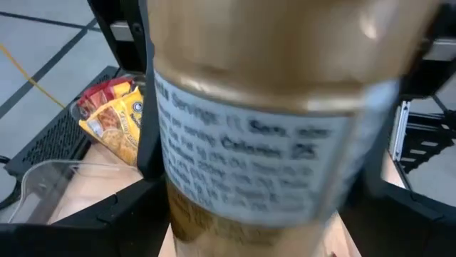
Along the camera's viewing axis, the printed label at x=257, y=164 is 5.2 cm out.
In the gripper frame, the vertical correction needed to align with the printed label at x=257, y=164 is 3.0 cm up.
